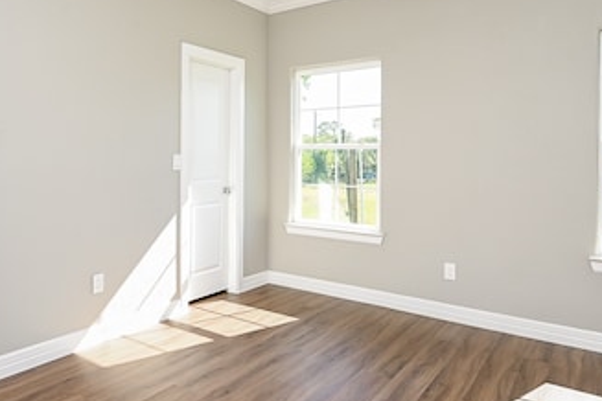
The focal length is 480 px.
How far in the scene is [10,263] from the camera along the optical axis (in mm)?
2592

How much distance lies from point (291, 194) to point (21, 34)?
111 inches

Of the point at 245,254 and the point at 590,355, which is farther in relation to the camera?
the point at 245,254

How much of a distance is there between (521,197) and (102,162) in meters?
2.98

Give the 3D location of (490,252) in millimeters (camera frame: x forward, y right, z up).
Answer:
(3794, 1374, -366)

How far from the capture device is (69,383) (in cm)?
261

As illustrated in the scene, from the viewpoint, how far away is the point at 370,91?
4.28 meters

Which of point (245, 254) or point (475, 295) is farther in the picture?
point (245, 254)

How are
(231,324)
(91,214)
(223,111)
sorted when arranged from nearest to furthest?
(91,214) < (231,324) < (223,111)

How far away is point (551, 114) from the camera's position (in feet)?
11.5

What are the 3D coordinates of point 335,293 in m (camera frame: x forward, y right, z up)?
(4.50, 0.28, -0.83)

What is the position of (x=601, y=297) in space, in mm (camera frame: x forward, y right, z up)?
(3465, 1930, -608)

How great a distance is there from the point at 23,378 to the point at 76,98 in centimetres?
170

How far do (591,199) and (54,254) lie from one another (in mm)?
3519

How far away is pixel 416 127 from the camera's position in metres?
4.01

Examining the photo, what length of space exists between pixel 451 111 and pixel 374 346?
188 centimetres

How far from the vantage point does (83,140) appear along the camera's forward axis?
9.65 feet

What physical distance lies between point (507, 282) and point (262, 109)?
8.44 feet

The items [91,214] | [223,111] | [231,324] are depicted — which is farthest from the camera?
[223,111]

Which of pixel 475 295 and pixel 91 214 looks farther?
pixel 475 295

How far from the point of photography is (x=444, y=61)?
3.85 metres

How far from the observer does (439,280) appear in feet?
13.2

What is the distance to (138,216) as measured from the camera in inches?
133
